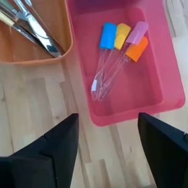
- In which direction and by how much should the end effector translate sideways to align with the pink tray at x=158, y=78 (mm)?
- right by 134 mm
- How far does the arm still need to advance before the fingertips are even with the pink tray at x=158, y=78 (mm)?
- 281 mm
